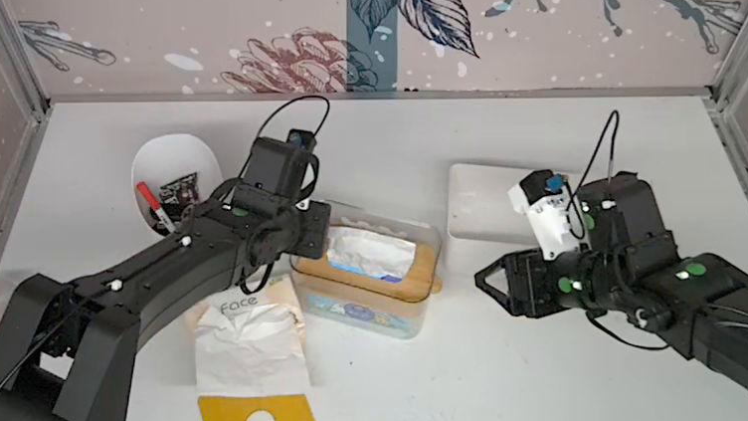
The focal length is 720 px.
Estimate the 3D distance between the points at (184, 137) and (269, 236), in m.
0.30
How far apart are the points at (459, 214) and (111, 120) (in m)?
0.60
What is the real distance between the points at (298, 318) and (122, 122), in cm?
51.7
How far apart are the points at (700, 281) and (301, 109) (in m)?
0.41
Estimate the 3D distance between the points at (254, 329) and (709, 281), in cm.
51.7
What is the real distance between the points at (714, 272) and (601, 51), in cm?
70.0
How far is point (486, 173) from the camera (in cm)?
104.3
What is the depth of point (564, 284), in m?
0.72
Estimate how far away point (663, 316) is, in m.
0.59
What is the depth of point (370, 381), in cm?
91.6
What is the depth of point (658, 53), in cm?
123.4
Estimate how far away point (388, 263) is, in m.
0.92
